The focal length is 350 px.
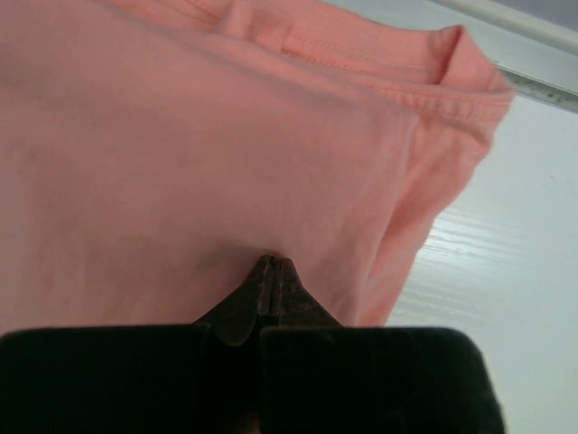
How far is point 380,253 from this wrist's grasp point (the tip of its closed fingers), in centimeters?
5.0

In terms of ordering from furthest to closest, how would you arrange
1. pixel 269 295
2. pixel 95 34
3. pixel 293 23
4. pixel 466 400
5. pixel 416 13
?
1. pixel 416 13
2. pixel 293 23
3. pixel 95 34
4. pixel 269 295
5. pixel 466 400

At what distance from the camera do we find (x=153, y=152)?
0.447 feet

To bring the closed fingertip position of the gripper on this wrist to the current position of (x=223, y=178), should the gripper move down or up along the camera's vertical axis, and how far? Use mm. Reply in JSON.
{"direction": "up", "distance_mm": 34}

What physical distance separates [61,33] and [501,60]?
20.5 centimetres

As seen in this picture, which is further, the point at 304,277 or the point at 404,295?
the point at 404,295

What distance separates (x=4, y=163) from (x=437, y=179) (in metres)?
0.176

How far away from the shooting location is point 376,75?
0.517 feet

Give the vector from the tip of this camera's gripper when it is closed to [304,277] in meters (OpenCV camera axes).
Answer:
(0.012, 0.007, 0.003)

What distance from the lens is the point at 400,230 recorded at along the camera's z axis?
16.4 cm

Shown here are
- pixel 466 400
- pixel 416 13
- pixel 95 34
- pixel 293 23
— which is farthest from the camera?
pixel 416 13

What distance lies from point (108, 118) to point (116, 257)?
53mm

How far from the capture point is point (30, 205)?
130 millimetres

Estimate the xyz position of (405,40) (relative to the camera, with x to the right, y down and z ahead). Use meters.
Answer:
(0.053, -0.085, 0.163)

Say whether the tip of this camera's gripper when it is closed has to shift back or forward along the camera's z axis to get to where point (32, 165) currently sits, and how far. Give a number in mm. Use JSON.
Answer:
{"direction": "back", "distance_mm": 21}

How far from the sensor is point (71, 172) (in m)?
0.131

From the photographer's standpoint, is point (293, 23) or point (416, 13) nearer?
point (293, 23)

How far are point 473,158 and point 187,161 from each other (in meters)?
0.127

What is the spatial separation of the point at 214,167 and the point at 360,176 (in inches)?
2.41

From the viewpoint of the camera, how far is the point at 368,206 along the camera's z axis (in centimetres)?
15.4

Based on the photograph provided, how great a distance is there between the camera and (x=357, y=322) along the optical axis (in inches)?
6.65

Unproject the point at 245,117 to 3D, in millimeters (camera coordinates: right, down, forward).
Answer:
(-19, -42, 141)

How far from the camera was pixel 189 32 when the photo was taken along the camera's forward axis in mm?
137

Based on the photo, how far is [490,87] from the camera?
0.159 metres

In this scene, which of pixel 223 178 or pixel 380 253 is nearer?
pixel 223 178

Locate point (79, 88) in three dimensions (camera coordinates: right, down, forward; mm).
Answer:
(-79, -50, 130)

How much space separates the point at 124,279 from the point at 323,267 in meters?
0.081
